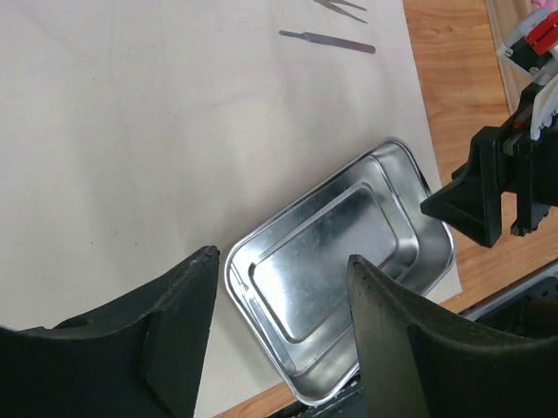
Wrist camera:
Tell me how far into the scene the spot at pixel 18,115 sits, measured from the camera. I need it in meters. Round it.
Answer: 0.26 m
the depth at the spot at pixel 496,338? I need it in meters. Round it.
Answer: 0.07 m
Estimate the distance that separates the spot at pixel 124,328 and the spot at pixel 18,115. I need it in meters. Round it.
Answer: 0.27 m
